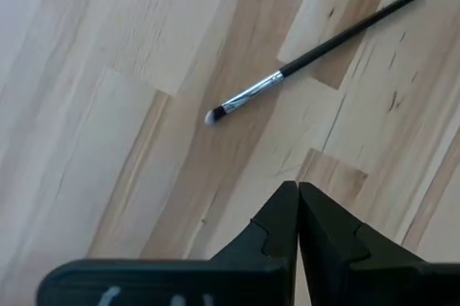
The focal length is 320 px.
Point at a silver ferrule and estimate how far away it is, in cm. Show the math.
Pixel: (255, 90)
Edge pixels: (224, 109), (281, 75)
Size in pixels = sqrt((281 - 224)^2 + (109 - 75)^2) = 66 px
Actual size ≈ 4.1 cm
Distance from the camera = focal length * actual size / size in pixels = 320 * 4.1 / 66 = 19.9 cm
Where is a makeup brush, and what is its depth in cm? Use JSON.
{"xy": [292, 67], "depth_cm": 19.2}
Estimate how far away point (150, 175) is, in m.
0.191
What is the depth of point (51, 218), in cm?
18.7
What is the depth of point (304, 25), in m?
0.192
